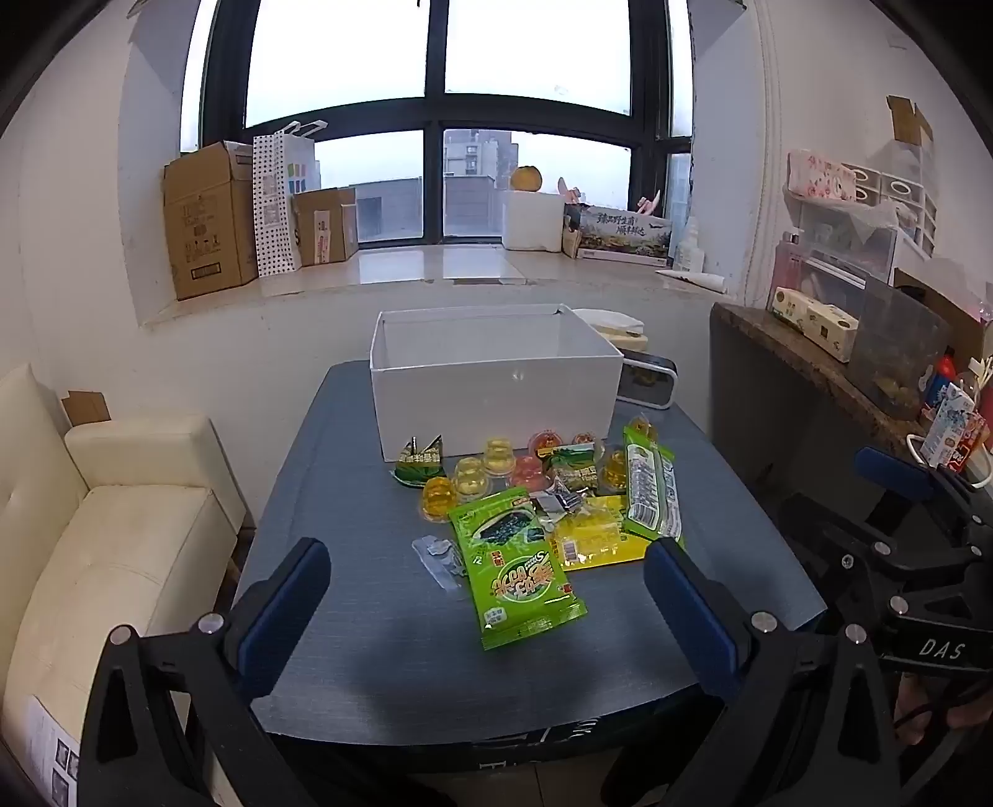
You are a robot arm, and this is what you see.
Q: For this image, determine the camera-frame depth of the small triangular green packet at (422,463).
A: 40 centimeters.
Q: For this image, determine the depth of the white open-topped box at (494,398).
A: 41 centimeters.
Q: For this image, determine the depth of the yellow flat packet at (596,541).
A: 33 centimeters.
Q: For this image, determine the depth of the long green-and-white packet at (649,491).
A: 35 centimeters.
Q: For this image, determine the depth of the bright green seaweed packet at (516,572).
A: 28 centimeters.
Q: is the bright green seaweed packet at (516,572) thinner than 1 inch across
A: Nope.
